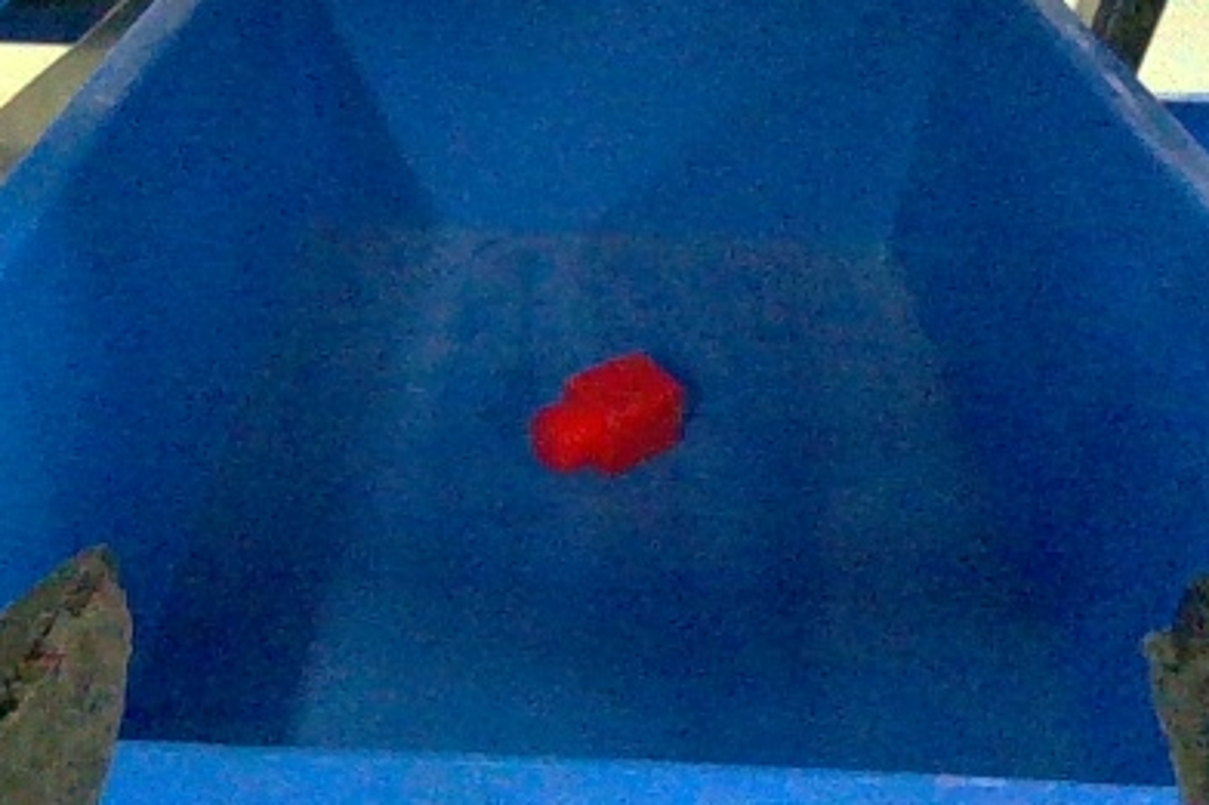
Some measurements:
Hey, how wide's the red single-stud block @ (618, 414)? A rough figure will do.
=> approximately 4 cm
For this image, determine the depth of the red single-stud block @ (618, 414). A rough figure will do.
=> approximately 49 cm
